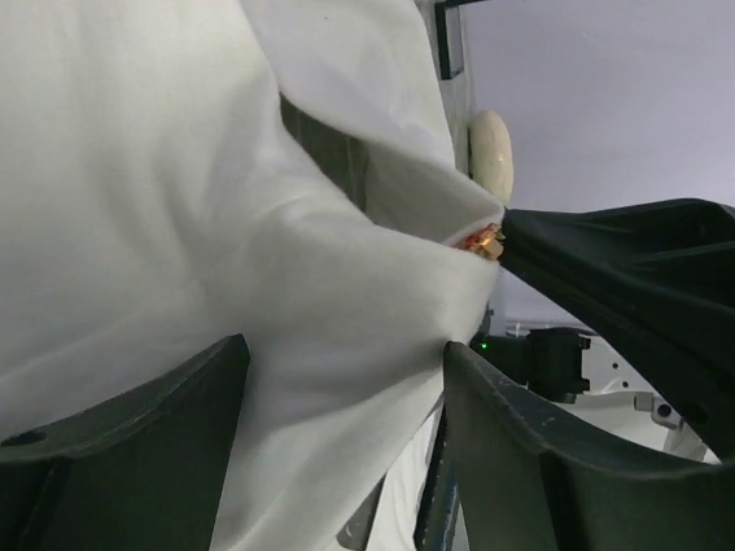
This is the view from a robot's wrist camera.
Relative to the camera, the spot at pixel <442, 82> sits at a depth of 51.3 cm.
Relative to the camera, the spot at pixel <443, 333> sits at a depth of 15.0 cm.
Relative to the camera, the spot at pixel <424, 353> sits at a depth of 15.1 cm.
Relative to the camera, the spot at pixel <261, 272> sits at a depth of 14.9 cm.
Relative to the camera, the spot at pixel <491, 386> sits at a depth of 10.4 cm.
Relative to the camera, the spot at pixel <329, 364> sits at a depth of 15.0 cm.
